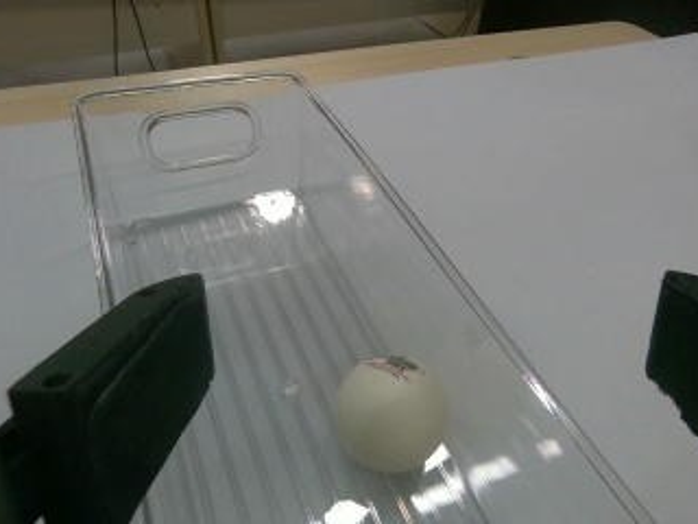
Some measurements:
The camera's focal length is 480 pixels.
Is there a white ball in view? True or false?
true
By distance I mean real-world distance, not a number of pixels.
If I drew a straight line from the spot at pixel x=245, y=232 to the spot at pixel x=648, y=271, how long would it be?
approximately 9.0 inches
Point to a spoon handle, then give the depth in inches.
I'd need a view that shows the spoon handle, and this one doesn't.
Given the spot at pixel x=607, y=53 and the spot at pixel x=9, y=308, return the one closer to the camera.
the spot at pixel x=9, y=308
